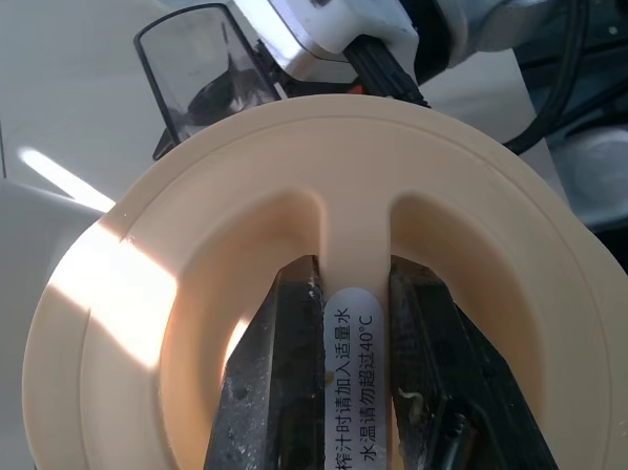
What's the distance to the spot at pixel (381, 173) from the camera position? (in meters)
0.098 meters, roughly.
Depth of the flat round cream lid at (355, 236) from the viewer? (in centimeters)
Estimated at 9.4 centimeters.
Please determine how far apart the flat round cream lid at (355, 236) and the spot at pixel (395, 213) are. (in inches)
roughly 0.5 inches
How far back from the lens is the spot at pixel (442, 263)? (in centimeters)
Estimated at 10.8 centimeters.
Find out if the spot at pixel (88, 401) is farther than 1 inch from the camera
yes
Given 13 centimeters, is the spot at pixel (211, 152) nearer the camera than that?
yes
